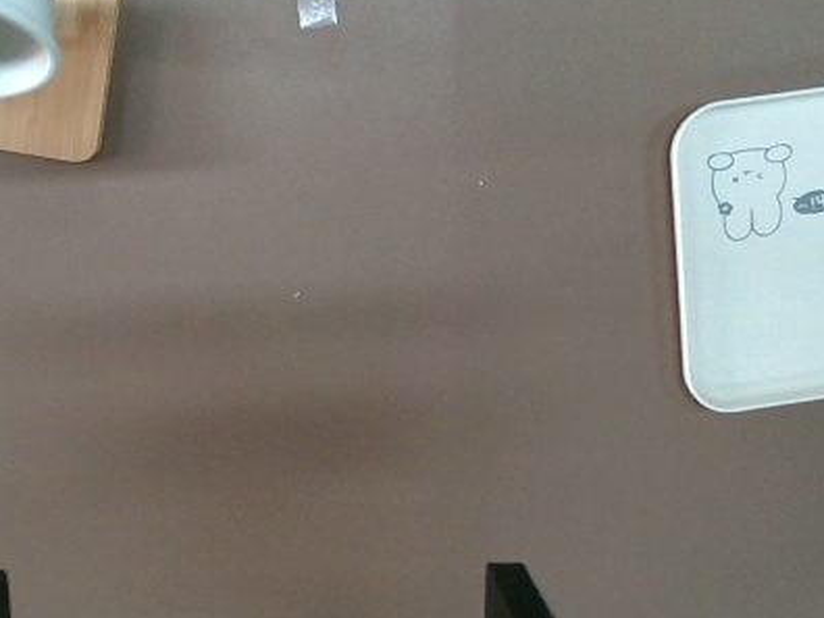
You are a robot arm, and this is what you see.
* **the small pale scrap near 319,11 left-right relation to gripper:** right
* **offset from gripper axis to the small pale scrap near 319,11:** 0.020 metres to the right, then 0.204 metres up
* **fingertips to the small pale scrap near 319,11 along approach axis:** 0.379 metres
